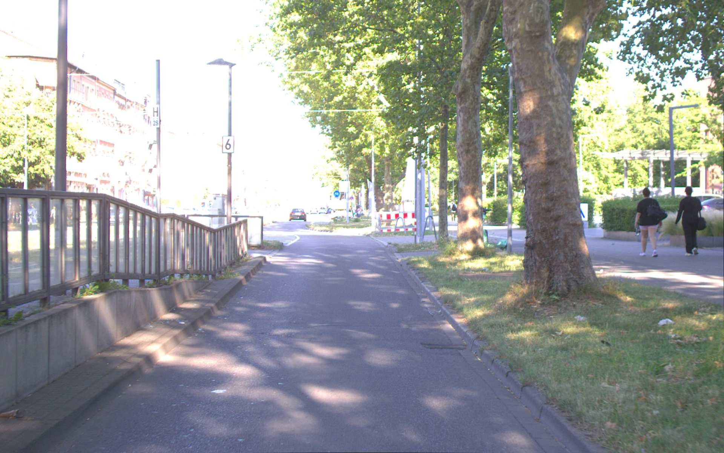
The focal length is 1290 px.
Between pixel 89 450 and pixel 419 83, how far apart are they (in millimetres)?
30607

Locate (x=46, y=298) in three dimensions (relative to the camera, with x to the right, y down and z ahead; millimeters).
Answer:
(-2432, 586, 10047)

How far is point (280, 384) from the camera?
1136 centimetres

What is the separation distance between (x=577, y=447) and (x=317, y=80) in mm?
59469

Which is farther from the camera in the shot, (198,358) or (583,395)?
(198,358)

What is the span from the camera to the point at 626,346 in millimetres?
13123

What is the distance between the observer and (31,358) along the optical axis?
9.05m

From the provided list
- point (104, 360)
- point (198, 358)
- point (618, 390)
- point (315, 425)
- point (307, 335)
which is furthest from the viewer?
point (307, 335)

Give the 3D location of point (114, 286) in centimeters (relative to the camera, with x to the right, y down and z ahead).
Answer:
(-238, 62, 1251)

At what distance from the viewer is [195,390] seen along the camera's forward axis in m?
10.9

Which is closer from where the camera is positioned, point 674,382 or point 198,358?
point 674,382

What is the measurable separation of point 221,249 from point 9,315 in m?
14.8

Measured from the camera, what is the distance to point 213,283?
68.5 ft

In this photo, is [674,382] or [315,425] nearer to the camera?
[315,425]

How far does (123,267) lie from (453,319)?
629 centimetres

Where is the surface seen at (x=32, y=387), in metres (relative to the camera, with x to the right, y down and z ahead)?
(-2.31, 1.16, 9.11)

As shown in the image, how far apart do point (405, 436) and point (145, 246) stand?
6696 mm

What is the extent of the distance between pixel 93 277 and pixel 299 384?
7.39ft

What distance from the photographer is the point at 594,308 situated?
52.7ft

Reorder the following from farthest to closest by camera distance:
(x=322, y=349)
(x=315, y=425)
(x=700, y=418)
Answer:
(x=322, y=349) > (x=315, y=425) > (x=700, y=418)

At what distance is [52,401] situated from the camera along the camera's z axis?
9.14m

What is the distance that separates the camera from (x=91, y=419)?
892cm

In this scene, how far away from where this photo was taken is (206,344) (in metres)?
14.5
